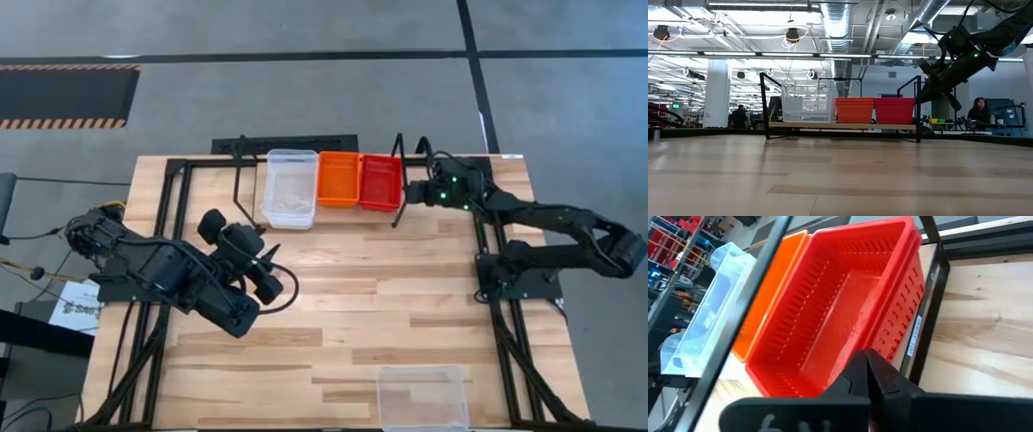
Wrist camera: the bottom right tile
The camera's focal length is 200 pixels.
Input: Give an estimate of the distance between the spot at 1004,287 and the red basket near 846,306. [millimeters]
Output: 153 mm
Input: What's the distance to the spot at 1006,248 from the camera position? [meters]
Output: 0.186 m
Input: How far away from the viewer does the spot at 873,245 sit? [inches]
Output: 6.9 in
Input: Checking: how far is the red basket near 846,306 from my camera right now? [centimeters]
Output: 22.2 cm
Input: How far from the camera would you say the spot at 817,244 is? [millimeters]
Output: 208 mm
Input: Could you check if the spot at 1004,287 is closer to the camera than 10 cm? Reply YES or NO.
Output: NO
